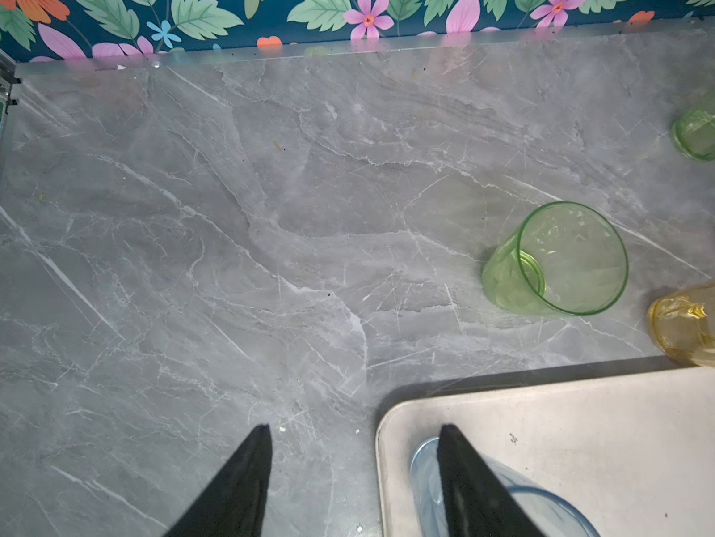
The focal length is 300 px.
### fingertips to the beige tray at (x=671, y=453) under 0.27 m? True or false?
false

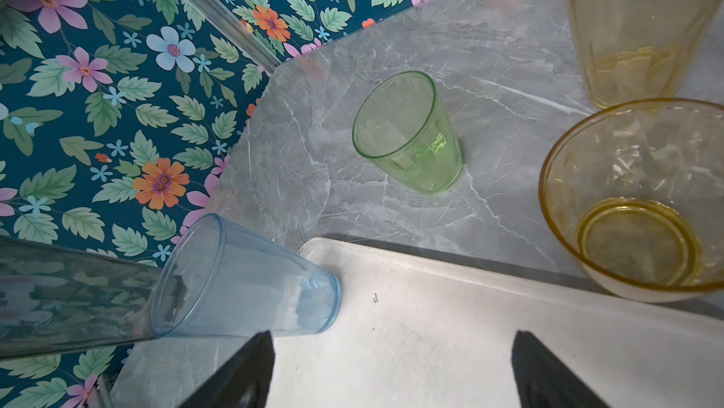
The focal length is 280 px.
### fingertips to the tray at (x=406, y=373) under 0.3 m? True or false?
true

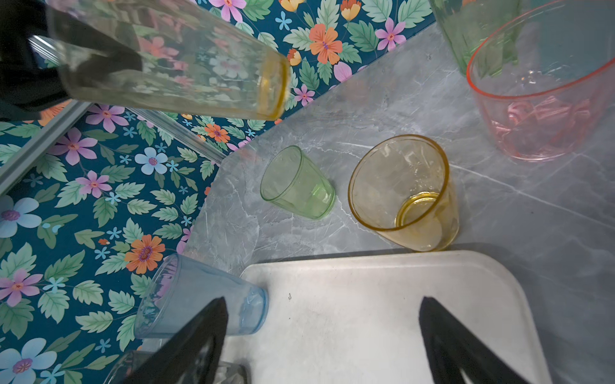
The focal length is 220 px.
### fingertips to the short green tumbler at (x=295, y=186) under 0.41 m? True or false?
true

